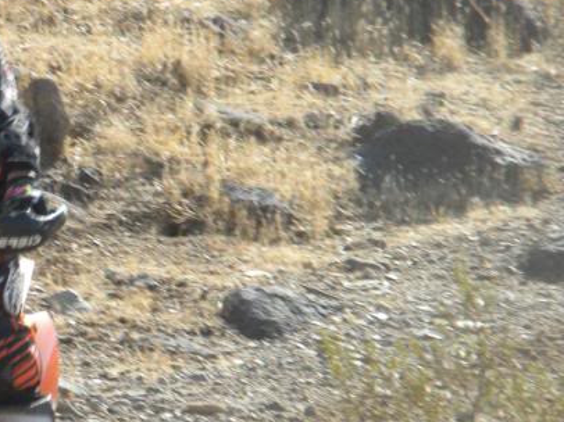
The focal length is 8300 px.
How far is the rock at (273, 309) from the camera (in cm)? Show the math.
Edges: (220, 308), (327, 312)
Physical size ≈ 29.0 cm
Apparent size = √((327 − 220)² + (312 − 308)²) = 107 px
Depth = focal length × physical size ÷ apparent size = 8300 × 29.0 ÷ 107 = 2249.5 cm
